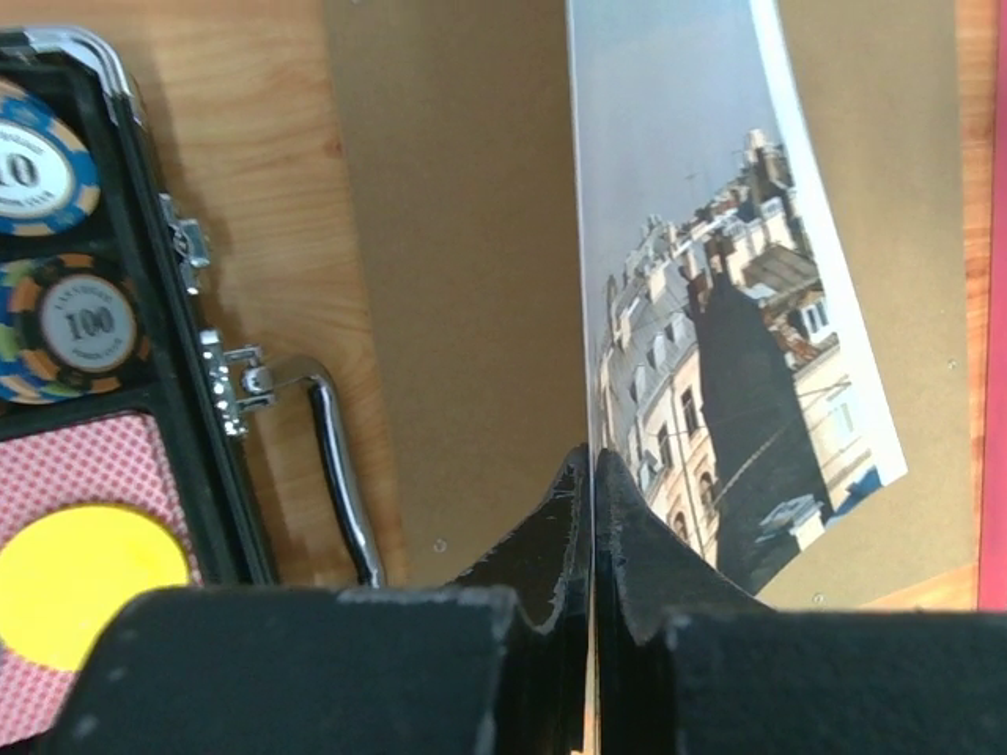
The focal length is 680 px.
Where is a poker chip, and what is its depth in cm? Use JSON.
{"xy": [11, 156], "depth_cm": 17.9}
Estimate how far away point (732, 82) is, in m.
0.294
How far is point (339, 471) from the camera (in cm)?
24.2
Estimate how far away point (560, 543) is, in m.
0.093
